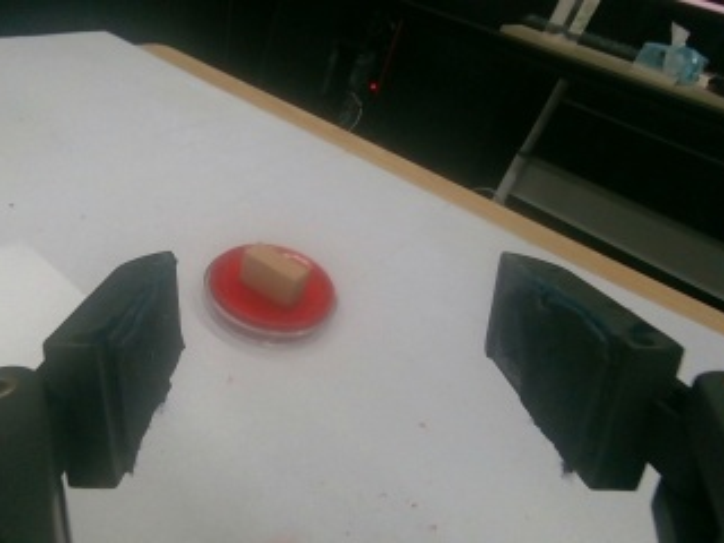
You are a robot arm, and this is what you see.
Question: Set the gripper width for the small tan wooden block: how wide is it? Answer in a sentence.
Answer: My estimate is 2.4 cm.

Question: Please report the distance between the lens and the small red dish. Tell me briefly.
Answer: Roughly 26.6 cm from the viewpoint.

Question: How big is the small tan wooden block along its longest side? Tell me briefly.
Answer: 3.8 cm end to end.

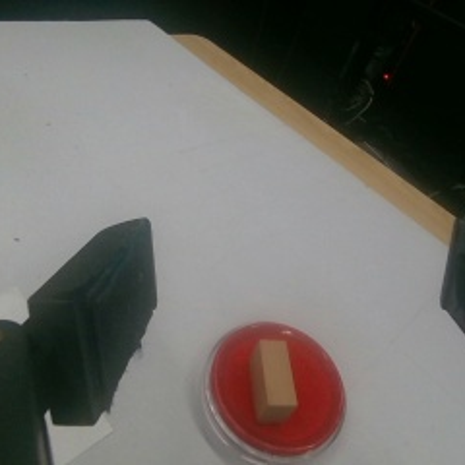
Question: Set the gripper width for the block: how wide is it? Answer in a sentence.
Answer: My estimate is 2.0 cm.

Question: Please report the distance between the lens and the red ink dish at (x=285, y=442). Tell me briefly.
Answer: Roughly 20.5 cm from the viewpoint.

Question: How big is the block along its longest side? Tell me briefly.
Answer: 3.9 cm end to end.

